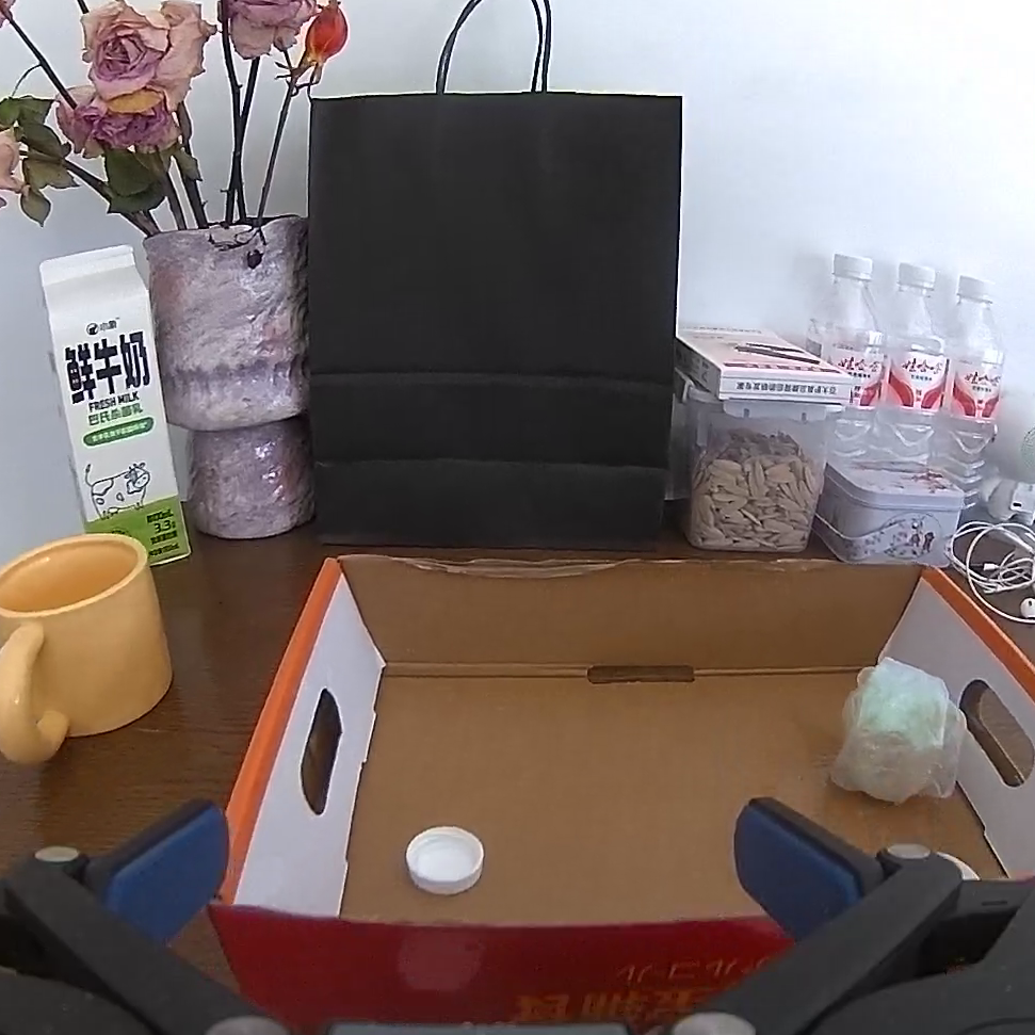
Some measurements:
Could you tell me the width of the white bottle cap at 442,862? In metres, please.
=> 0.030 metres
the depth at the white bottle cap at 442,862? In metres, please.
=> 0.299 metres
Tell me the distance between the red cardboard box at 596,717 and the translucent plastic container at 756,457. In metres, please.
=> 0.260 metres
